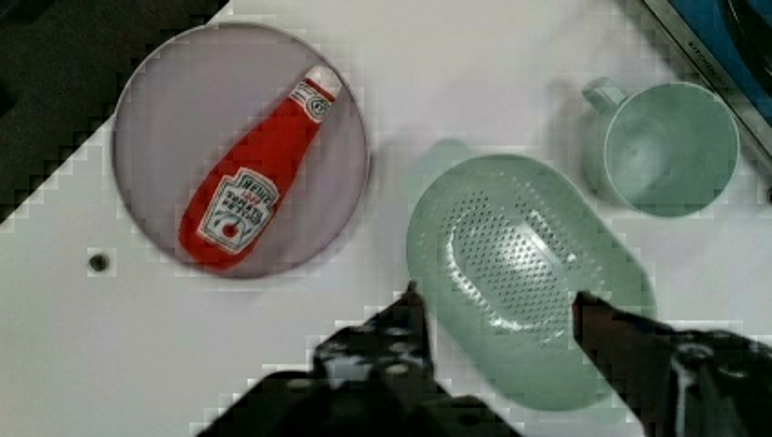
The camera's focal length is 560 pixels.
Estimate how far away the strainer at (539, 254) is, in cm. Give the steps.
Actual span ≈ 18.2 cm
Endpoints: (448, 332), (591, 211)
Apparent span = √((591 - 448)² + (332 - 211)²) = 187 px
Distance from the camera = focal length × actual span / apparent span = 560 × 18.2 / 187 = 54.5 cm
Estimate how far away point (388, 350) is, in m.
0.122
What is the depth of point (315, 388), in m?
0.102
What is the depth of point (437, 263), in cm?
55.6
